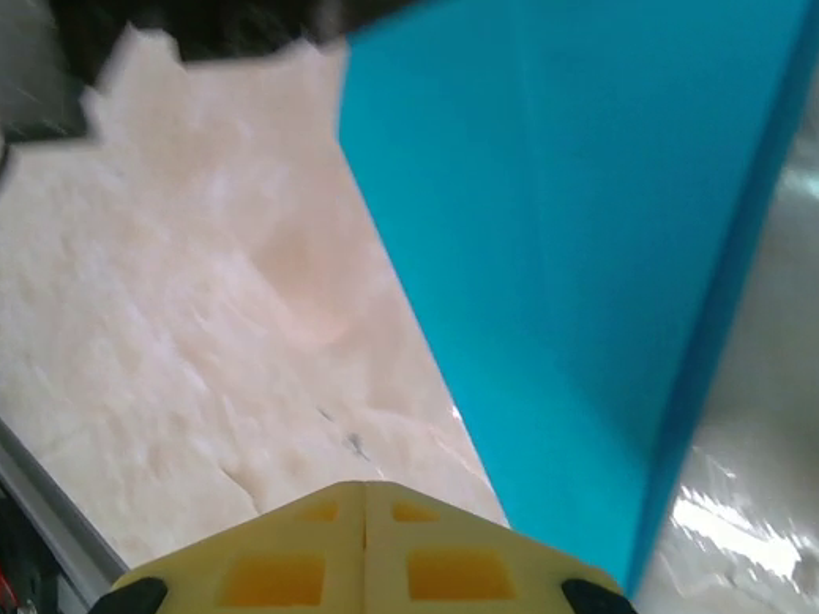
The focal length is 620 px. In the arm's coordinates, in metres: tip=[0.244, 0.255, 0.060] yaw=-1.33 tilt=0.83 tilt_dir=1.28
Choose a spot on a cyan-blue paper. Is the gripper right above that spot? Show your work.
Cyan-blue paper: at (565, 130)
Going straight down, the gripper lands at: (531, 434)
Error right in the image ≈ 0.008 m
Error up in the image ≈ 0.062 m
Image right, in the arm's axes = (cos(yaw), sin(yaw)) = (cos(-1.33), sin(-1.33)) = (0.238, -0.971)
Image up, in the arm's axes = (-sin(yaw), cos(yaw)) = (0.971, 0.238)
Move = error right × image right + error up × image up = 0.008 × (0.238, -0.971) + 0.062 × (0.971, 0.238) = (0.062, 0.007) m
Goal = tip + move = (0.244, 0.255) + (0.062, 0.007) = (0.306, 0.262) m
Length of the move = √(0.062² + 0.007²) = 0.062 m
Lined up (within 0.02 m)? 0.062 ≥ 0.02, so no
